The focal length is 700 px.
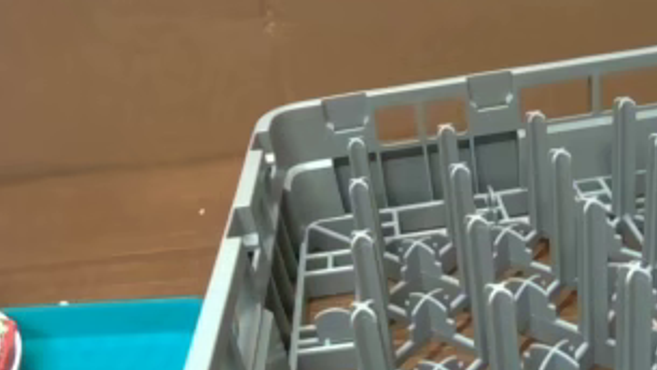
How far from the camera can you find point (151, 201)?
0.612 m

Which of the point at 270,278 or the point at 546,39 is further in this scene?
the point at 546,39

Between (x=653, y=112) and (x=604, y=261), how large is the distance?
0.580ft

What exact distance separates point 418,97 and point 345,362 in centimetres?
17.7

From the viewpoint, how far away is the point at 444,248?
428 mm

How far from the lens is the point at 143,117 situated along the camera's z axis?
66.3 centimetres

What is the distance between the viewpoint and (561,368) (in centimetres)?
31.0

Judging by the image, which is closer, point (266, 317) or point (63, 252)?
point (266, 317)

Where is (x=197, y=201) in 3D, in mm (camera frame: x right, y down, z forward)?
(-108, 13, 596)

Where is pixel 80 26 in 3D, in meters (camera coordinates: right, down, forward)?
(-0.217, -0.140, 0.629)

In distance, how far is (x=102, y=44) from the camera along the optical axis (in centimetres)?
63.4

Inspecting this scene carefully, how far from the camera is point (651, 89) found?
1.523 ft

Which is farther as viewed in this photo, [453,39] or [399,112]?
[453,39]

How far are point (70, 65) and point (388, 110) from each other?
0.336 meters

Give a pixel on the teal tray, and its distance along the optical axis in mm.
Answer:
(119, 360), 420 mm

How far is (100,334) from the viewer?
0.444m

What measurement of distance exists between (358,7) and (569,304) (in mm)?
314

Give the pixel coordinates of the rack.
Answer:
(604, 295)

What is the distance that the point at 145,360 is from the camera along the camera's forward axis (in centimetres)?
41.5
